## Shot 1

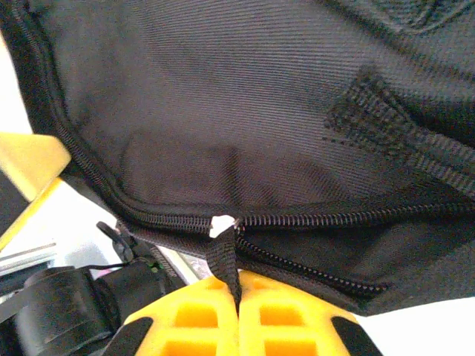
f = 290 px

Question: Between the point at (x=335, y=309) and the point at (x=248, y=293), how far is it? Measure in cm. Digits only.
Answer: 2.1

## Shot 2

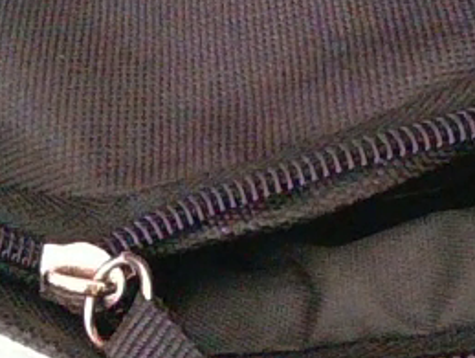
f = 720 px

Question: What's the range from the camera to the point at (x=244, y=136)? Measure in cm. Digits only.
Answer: 13.1

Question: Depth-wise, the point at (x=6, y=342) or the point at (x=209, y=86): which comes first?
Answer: point at (x=209, y=86)

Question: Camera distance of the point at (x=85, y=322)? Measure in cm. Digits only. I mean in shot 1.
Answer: 24.6

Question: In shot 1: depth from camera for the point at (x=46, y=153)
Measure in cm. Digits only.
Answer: 14.4

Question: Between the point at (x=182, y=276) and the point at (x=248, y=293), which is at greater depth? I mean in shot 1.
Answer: point at (x=182, y=276)

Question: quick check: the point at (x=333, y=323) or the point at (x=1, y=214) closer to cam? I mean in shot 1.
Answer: point at (x=333, y=323)

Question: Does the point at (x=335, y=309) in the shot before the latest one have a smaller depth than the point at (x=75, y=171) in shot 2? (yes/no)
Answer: yes

